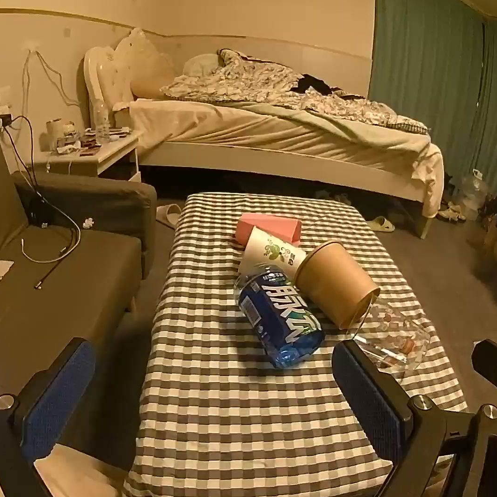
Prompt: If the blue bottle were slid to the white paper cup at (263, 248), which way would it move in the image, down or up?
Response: Up.

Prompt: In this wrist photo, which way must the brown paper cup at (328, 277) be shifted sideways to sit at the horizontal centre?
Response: Left.

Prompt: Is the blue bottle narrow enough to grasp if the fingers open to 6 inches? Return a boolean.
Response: True

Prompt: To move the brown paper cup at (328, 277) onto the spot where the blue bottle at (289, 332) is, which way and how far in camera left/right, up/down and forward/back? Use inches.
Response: 2.6 inches to the left, 1.9 inches down, 2.4 inches back.

